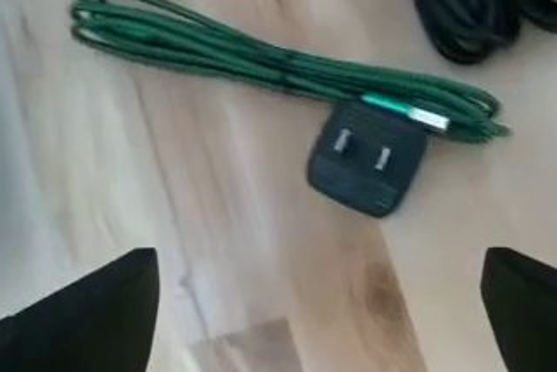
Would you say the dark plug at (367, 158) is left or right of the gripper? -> Right, I think.
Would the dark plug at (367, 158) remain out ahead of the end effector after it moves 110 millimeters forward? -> No
